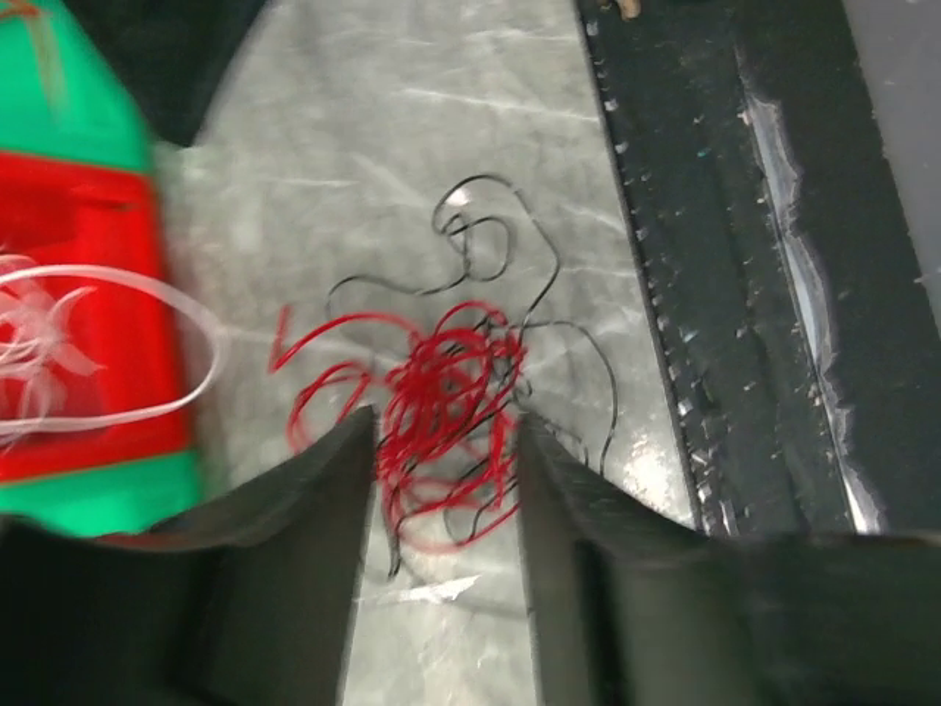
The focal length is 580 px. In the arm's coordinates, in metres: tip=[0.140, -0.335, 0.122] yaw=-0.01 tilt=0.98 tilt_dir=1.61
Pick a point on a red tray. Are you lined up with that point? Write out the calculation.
Red tray: pixel (66, 212)
Going straight down, the gripper lands at: (472, 421)
Offset right in the picture: about -0.170 m
Offset up in the picture: about 0.085 m
Picture right, in the arm's axes = (cos(yaw), sin(yaw)) = (cos(-0.01), sin(-0.01)) = (1.000, -0.010)
Picture up, in the arm's axes = (-sin(yaw), cos(yaw)) = (0.010, 1.000)
Move = offset right * picture right + offset up * picture up = -0.170 * (1.000, -0.010) + 0.085 * (0.010, 1.000) = (-0.169, 0.087) m
Target = tip + move = (0.140, -0.335) + (-0.169, 0.087) = (-0.029, -0.248) m
Length of the move = sqrt((-0.169)^2 + 0.087^2) = 0.190 m
Lined up (within 0.02 m)? 0.190 >= 0.02, so no
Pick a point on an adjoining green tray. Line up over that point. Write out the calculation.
Adjoining green tray: pixel (93, 124)
Going straight down, the gripper lands at: (472, 421)
Offset right in the picture: about -0.154 m
Offset up in the picture: about 0.119 m
Picture right, in the arm's axes = (cos(yaw), sin(yaw)) = (cos(-0.01), sin(-0.01)) = (1.000, -0.010)
Picture up, in the arm's axes = (-sin(yaw), cos(yaw)) = (0.010, 1.000)
Move = offset right * picture right + offset up * picture up = -0.154 * (1.000, -0.010) + 0.119 * (0.010, 1.000) = (-0.153, 0.121) m
Target = tip + move = (0.140, -0.335) + (-0.153, 0.121) = (-0.013, -0.214) m
Length of the move = sqrt((-0.153)^2 + 0.121^2) = 0.195 m
Lined up to begin with (within 0.02 m)? 0.195 >= 0.02, so no
